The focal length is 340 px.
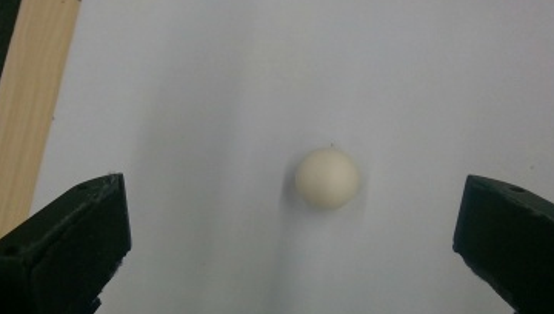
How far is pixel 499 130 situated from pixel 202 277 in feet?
0.76

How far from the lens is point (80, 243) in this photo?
64 mm

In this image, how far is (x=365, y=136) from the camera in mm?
242

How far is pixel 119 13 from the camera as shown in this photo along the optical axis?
0.29 m

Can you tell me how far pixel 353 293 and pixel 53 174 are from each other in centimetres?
26.3

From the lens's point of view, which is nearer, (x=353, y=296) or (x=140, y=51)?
(x=353, y=296)

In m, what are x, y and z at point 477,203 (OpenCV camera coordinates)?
(0.044, 0.010, 0.075)

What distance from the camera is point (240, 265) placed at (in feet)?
0.79

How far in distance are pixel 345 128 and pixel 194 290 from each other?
0.16 m

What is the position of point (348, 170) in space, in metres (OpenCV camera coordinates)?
(0.044, 0.008, 0.208)

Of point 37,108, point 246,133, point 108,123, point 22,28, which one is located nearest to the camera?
point 246,133

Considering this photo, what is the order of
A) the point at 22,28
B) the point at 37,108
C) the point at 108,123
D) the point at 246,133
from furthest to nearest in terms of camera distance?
the point at 22,28 → the point at 37,108 → the point at 108,123 → the point at 246,133

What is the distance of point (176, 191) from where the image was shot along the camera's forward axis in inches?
10.19

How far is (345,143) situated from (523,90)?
4.77 inches

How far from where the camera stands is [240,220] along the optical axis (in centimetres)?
24.7

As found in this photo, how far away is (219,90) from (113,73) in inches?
3.97

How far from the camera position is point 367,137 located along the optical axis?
241 mm

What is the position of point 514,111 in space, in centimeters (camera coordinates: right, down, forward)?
(15.7, -3.0, 22.8)

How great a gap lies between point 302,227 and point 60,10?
0.32 m

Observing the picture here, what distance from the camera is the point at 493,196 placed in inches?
2.79

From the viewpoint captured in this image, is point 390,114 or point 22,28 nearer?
point 390,114

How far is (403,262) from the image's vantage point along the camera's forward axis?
22.4 cm

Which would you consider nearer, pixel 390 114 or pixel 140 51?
pixel 390 114
